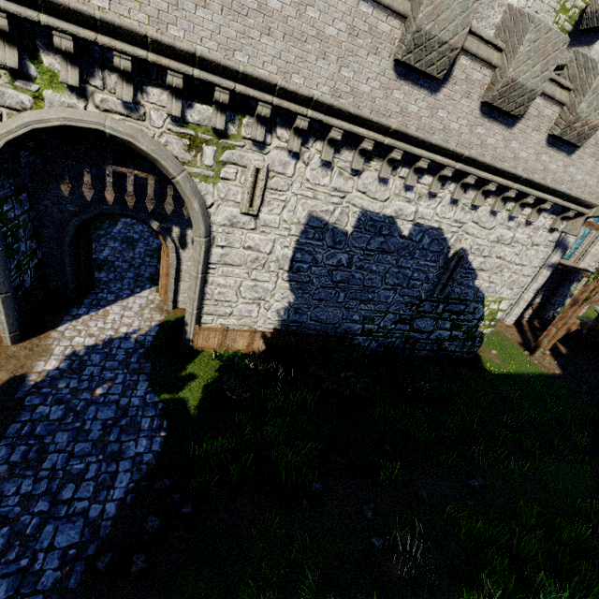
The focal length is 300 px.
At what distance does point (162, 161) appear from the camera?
7379 millimetres

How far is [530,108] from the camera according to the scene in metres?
8.87

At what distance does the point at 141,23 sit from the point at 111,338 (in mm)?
8661

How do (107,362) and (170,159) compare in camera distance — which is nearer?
(170,159)

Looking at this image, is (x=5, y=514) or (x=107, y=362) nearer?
(x=5, y=514)

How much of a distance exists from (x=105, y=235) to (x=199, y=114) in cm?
1142

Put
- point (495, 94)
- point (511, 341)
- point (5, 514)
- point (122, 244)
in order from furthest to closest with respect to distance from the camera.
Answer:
1. point (511, 341)
2. point (122, 244)
3. point (495, 94)
4. point (5, 514)

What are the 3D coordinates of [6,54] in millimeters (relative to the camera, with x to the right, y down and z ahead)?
(-5706, -4759, 5824)

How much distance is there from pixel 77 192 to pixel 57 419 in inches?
270

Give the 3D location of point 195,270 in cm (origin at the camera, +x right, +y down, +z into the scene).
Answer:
(-318, -90, 912)

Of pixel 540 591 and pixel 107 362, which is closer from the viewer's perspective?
pixel 540 591

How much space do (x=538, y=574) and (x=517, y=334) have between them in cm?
1742

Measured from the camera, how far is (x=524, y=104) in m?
8.36

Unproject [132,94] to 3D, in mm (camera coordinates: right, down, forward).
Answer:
(-3689, -4536, 6613)

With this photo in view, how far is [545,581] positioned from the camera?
6.25m

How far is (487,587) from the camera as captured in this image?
545 centimetres

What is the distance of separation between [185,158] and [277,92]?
2.78m

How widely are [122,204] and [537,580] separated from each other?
14.6 m

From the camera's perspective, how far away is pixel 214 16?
19.9ft

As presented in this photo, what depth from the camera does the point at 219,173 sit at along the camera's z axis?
317 inches

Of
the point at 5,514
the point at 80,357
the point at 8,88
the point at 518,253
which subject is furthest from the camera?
the point at 518,253

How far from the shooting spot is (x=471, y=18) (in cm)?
681

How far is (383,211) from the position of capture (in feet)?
32.8
